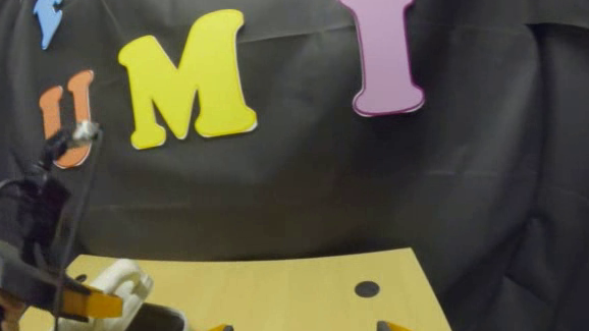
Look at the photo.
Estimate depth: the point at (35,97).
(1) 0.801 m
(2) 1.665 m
1
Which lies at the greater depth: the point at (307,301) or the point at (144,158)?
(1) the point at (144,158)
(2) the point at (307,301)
1
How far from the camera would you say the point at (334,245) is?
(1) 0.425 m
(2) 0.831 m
2
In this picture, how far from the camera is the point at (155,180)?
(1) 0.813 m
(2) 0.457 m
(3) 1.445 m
1
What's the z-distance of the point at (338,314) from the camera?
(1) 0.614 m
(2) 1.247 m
1
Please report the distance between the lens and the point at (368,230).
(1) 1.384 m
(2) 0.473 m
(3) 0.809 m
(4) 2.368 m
3
